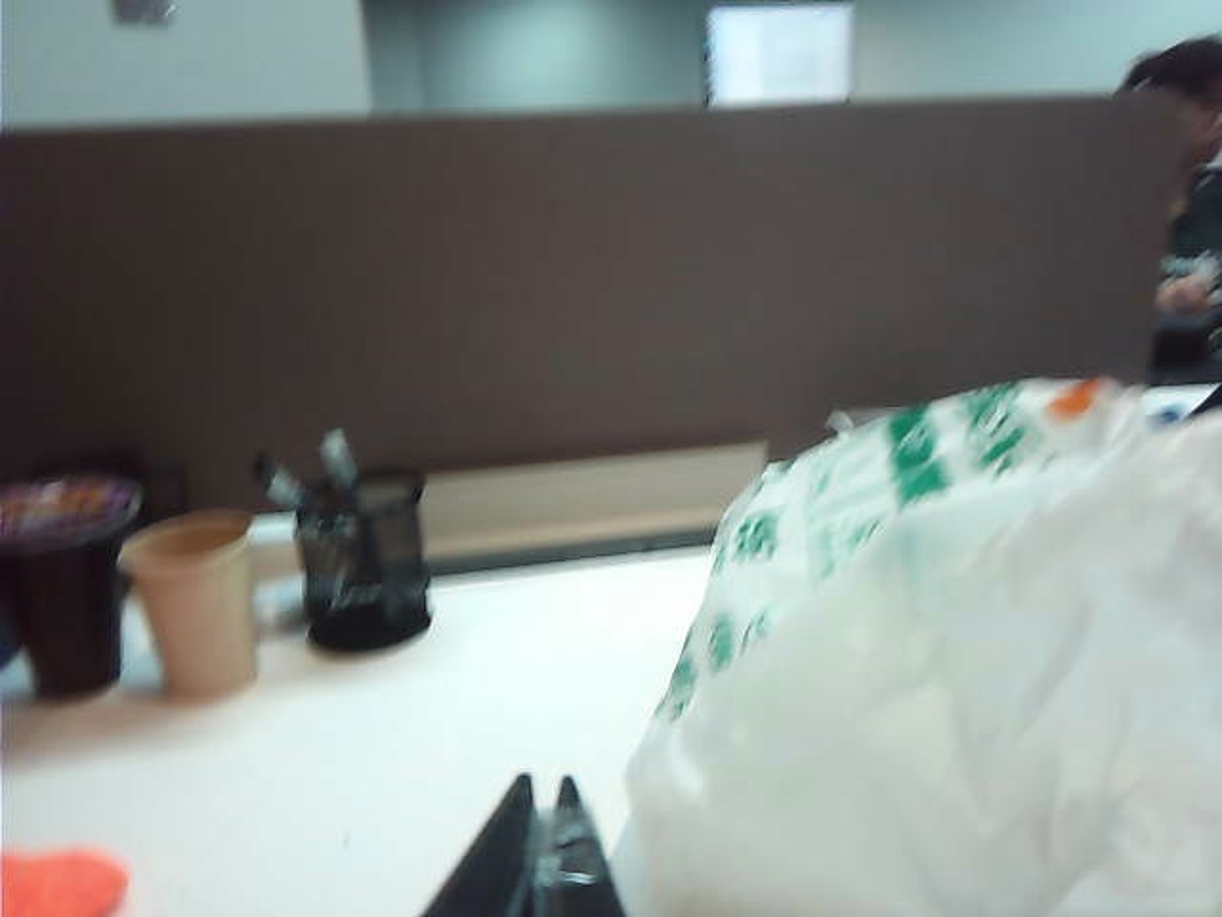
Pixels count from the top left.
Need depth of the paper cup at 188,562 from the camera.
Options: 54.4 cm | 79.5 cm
54.4 cm
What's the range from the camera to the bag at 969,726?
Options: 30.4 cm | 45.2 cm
30.4 cm
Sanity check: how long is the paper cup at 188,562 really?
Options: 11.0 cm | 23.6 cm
11.0 cm
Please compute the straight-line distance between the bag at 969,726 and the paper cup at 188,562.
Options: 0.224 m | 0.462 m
0.462 m
